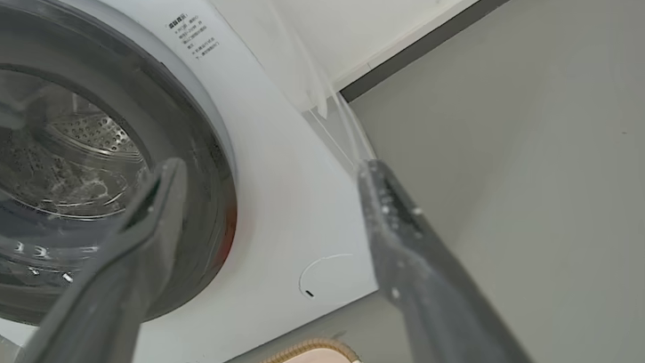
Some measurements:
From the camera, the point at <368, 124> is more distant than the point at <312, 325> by 306 mm.
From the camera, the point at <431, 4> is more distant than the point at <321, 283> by 366 mm.
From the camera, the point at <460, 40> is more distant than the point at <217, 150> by 613 mm.
